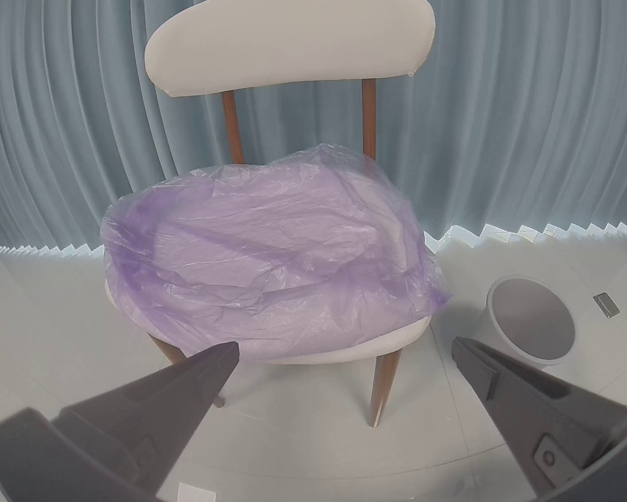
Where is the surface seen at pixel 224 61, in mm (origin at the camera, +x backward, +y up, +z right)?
(-308, 318, -163)

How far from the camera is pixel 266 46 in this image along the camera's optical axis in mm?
296

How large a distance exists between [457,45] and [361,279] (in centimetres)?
72.9

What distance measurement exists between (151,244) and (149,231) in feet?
0.077

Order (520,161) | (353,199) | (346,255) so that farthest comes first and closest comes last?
1. (520,161)
2. (353,199)
3. (346,255)

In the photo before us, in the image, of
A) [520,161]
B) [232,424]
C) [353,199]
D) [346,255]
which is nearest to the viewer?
[346,255]

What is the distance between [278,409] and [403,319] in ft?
1.554

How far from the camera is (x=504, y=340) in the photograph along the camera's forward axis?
0.311 meters

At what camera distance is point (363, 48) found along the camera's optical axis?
27.1 cm

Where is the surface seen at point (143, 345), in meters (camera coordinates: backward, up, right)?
(-0.616, -0.299, -0.534)

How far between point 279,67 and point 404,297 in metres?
0.416

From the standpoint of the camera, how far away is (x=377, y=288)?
18.9cm

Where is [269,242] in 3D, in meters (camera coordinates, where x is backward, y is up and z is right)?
(-0.257, 0.008, -0.049)

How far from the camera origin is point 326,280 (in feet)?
0.668

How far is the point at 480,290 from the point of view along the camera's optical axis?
0.669 m

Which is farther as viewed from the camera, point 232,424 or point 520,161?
point 520,161

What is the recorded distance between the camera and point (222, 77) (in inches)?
13.20

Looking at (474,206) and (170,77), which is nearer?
(170,77)

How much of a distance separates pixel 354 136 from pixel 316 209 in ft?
1.490

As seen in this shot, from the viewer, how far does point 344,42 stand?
27.3 centimetres

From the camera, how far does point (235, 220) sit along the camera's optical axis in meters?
0.295

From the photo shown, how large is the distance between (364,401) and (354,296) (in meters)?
0.442

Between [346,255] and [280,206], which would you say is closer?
[346,255]
